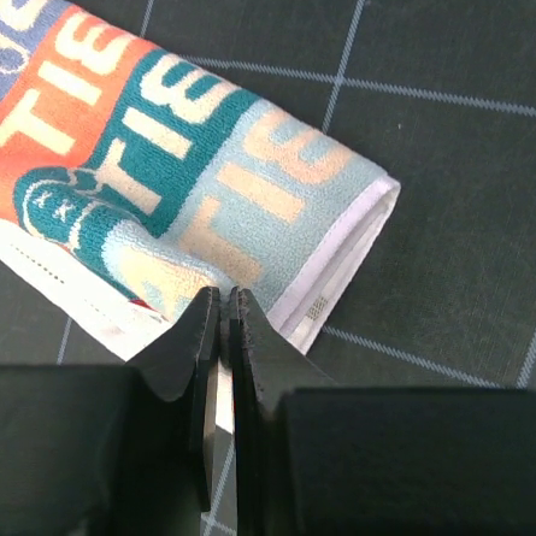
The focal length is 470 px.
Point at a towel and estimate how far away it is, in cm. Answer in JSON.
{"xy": [133, 181], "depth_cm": 21.3}
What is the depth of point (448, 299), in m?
0.193
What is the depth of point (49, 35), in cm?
24.3
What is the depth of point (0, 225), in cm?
26.0
